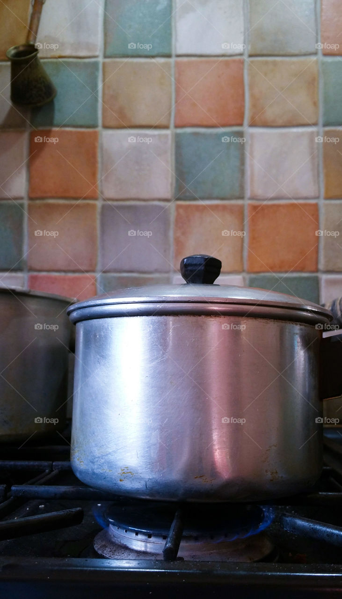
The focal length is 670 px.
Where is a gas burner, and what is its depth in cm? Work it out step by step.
Position in the image: (196, 535)
Edges: (101, 530), (264, 533)
Apparent size = √((264 - 101)² + (533 - 530)²) = 163 px
Physical size ≈ 13.8 cm
Depth = focal length · physical size / apparent size = 670 · 13.8 / 163 = 56.7 cm
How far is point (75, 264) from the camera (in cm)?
93.0
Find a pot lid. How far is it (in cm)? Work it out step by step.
Position in the image: (199, 299)
Edges: (70, 306), (331, 313)
Apparent size = √((331 - 70)² + (313 - 306)²) = 261 px
Physical size ≈ 22.5 cm
Depth = focal length · physical size / apparent size = 670 · 22.5 / 261 = 57.8 cm
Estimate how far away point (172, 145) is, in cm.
94.5
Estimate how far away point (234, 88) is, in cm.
94.8
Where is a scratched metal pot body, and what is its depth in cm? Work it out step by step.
Position in the image: (196, 393)
Edges: (74, 391), (318, 397)
Apparent size = √((318 - 74)² + (397 - 391)²) = 244 px
Physical size ≈ 20.5 cm
Depth = focal length · physical size / apparent size = 670 · 20.5 / 244 = 56.3 cm
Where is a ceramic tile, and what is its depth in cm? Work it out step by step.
Position in the image: (283, 164)
Edges: (250, 135), (318, 194)
Apparent size = √((318 - 250)² + (194 - 135)²) = 90 px
Physical size ≈ 12.6 cm
Depth = focal length · physical size / apparent size = 670 · 12.6 / 90 = 93.8 cm
